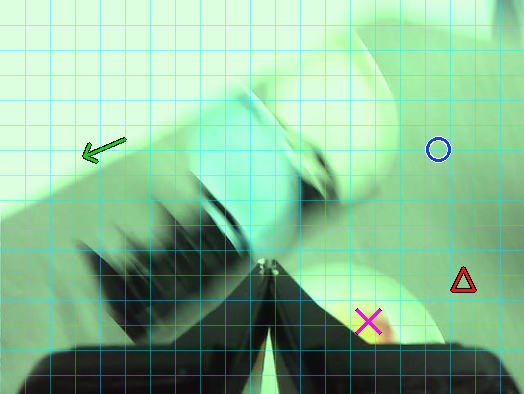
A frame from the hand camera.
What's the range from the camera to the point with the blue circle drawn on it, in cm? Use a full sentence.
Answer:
The point with the blue circle drawn on it lies at roughly 61.8 centimetres from the camera.
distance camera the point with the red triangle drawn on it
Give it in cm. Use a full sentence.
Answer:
The range from the camera to the point with the red triangle drawn on it is 44.9 centimetres.
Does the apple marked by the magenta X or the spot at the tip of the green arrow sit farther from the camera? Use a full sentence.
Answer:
Seen from the camera, of the apple marked by the magenta X and the spot at the tip of the green arrow the further one is the spot at the tip of the green arrow.
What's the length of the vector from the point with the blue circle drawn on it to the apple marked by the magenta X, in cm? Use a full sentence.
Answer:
The Euclidean distance from the point with the blue circle drawn on it to the apple marked by the magenta X measures 33.7 centimetres.
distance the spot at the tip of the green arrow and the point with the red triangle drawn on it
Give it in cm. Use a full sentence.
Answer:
Taking depth into account, the spot at the tip of the green arrow and the point with the red triangle drawn on it are 69.1 centimetres apart.
